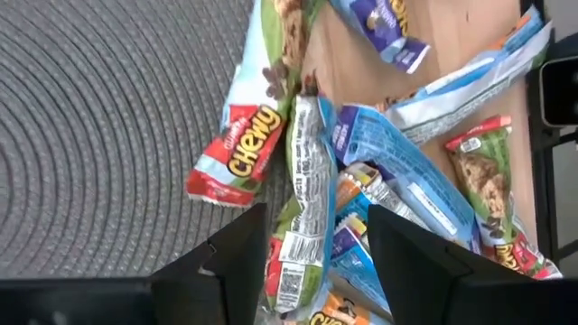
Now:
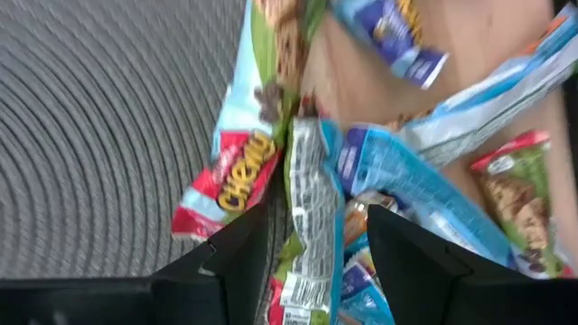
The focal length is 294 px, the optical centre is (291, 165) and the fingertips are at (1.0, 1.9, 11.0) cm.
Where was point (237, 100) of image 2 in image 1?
[245, 77]
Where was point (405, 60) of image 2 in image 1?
[392, 49]
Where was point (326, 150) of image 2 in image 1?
[323, 124]
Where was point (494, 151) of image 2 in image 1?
[465, 132]
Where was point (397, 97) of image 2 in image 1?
[384, 82]
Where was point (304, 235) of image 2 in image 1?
[302, 197]
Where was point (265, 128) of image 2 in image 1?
[270, 104]
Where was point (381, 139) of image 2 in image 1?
[370, 118]
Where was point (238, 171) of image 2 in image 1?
[247, 140]
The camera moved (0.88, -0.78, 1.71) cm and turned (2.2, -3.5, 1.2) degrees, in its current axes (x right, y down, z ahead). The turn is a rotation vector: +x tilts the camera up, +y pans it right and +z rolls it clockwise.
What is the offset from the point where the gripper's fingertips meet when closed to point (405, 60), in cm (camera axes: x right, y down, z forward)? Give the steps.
In image 1: (392, 49)
Lens distortion: small
With the camera's turn undone = (392, 49) rotated by (-2.2, 3.5, -1.2) degrees = (409, 57)
Disparity in x = 409 − 405 = 4 px, too small to triangulate
Depth by eye ≈ 12.9 cm
Right of the camera = (x − centre x) × depth / focal length = (405 − 291) × 12.9 / 294 = 5.0 cm
Down from the camera = (y − centre y) × depth / focal length = (60 − 165) × 12.9 / 294 = -4.6 cm
Offset = (right, down, depth) − fingertips = (5.0, -4.6, 12.9) − (1.0, 1.9, 11.0) = (4.0, -6.5, 1.9) cm
Is that point where the fingertips would close? no
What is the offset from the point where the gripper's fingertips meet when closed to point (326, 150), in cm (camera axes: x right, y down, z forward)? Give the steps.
In image 1: (323, 124)
Lens distortion: small
With the camera's turn undone = (323, 124) rotated by (-2.2, 3.5, -1.2) degrees = (340, 134)
Disparity in y = 134 − 150 = -16 px
Pixels from centre = 134 − 165 = -31 px
Depth = (focal length × move down − pixels from centre × move ahead) / disparity = (294 × (-0.78) − (-31) × 1.71) / (-16) = (-229.32 − (-53.01)) / (-16) = -176.31 / (-16) = 11.0 cm
Right of the camera = (x − centre x) × depth / focal length = (326 − 291) × 11.0 / 294 = 1.3 cm
Down from the camera = (y − centre y) × depth / focal length = (150 − 165) × 11.0 / 294 = -0.6 cm
Offset = (right, down, depth) − fingertips = (1.3, -0.6, 11.0) − (1.0, 1.9, 11.0) = (0.3, -2.5, 0.0) cm
Is that point where the fingertips would close? no
